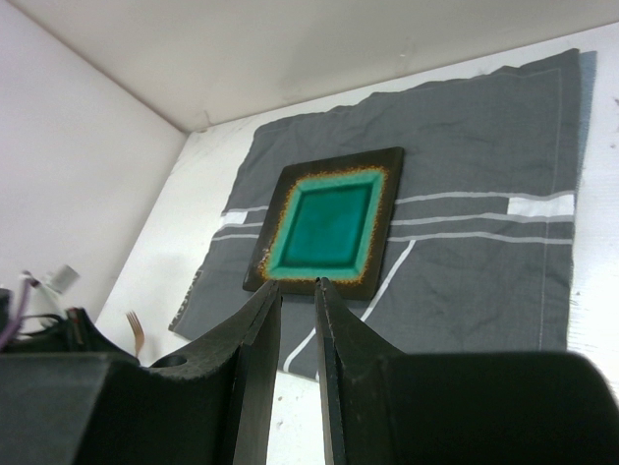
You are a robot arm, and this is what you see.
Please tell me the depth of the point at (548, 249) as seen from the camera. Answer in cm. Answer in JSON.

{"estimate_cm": 34.5}

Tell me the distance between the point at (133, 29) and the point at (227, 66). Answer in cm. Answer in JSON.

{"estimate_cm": 17.6}

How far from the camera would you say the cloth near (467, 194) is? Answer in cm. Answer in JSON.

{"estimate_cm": 41.6}

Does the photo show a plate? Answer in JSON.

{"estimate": true}

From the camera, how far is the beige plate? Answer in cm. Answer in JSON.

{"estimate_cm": null}

